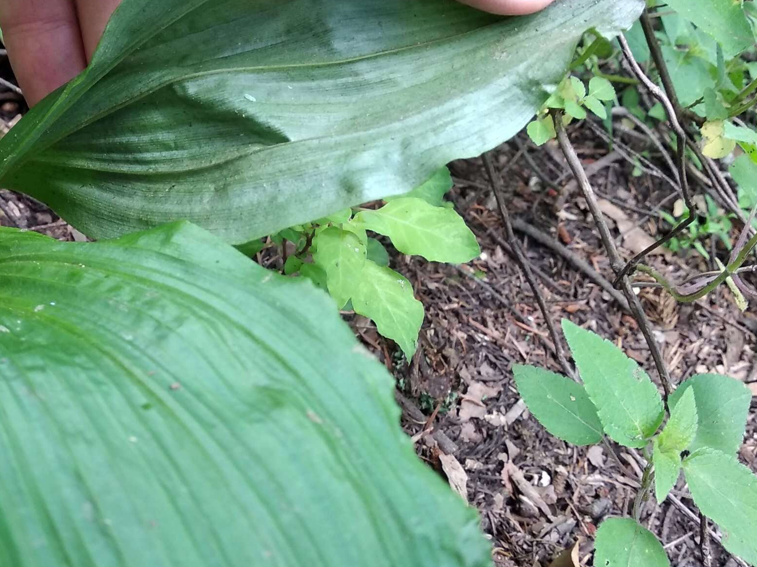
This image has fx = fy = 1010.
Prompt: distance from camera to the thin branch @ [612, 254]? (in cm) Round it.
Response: 40 cm

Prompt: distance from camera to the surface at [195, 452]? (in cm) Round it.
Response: 22 cm

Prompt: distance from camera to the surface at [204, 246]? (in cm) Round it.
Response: 26 cm

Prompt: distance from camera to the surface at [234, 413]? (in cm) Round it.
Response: 23 cm

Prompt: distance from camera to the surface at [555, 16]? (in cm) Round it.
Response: 29 cm

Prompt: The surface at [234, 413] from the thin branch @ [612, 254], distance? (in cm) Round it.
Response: 23 cm

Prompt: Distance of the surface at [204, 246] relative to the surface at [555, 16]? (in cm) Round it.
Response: 13 cm

